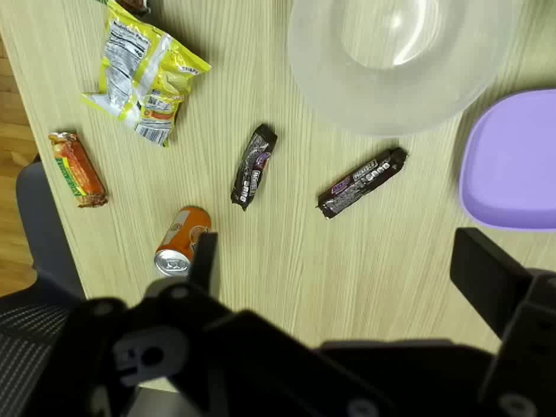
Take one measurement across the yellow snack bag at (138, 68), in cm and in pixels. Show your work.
Physical span ≈ 12.4 cm
Edge pixels: (111, 114), (162, 30)
Span in pixels = √((162 - 111)² + (114 - 30)²) = 98 px
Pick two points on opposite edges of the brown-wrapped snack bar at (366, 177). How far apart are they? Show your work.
Physical span ≈ 13.3 cm
Edge pixels: (320, 209), (405, 152)
Span in pixels = √((405 - 320)² + (209 - 152)²) = 102 px
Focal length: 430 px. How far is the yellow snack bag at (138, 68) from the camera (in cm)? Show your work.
Distance = focal length · physical span / span in pixels = 430 · 12.4 / 98 = 54.4 cm
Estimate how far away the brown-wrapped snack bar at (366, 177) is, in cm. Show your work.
Distance = focal length · physical span / span in pixels = 430 · 13.3 / 102 = 56.1 cm
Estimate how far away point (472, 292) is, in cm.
14.5
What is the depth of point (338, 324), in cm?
74.7
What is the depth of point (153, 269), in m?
0.76
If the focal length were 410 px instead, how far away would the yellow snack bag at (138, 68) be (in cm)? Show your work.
Distance = focal length · physical span / span in pixels = 410 · 12.4 / 98 = 51.9 cm
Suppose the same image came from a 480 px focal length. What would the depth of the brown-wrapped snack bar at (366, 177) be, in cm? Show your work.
Distance = focal length · physical span / span in pixels = 480 · 13.3 / 102 = 62.6 cm
